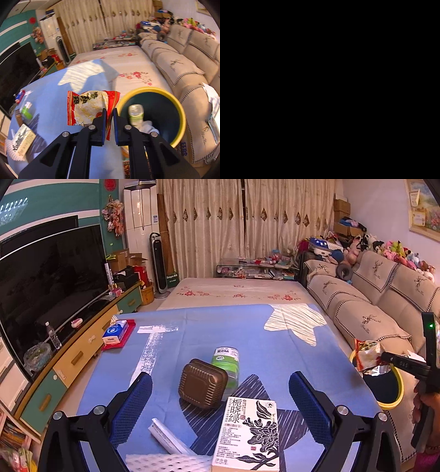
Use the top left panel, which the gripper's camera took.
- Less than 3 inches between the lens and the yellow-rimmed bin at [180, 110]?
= No
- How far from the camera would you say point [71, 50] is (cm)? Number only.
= 236.2
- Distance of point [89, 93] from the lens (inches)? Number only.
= 5.5
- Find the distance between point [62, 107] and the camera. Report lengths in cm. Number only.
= 23.2
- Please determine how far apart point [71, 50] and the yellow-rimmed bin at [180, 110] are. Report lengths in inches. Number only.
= 116.7
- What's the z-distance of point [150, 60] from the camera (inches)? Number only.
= 53.2
